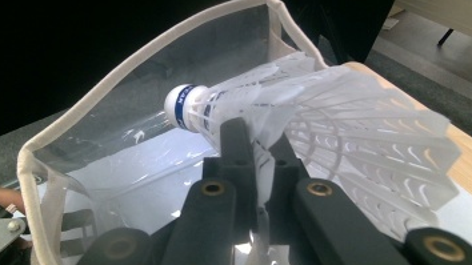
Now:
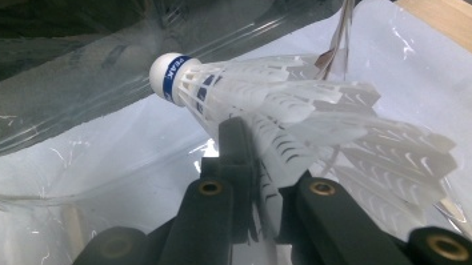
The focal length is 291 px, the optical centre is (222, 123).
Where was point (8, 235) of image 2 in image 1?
hidden
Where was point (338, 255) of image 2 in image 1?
on the gripper
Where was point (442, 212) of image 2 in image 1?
hidden
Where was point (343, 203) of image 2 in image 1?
on the gripper
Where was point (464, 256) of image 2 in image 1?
on the gripper
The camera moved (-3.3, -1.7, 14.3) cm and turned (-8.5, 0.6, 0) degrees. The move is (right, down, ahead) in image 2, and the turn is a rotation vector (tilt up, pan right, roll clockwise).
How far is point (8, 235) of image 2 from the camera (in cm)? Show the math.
In image 1: hidden, so can't triangulate
Depth by eye ≈ 21.6 cm
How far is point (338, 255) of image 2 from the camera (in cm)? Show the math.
In image 1: it moves with the camera, so can't triangulate
Depth by eye ≈ 5.1 cm
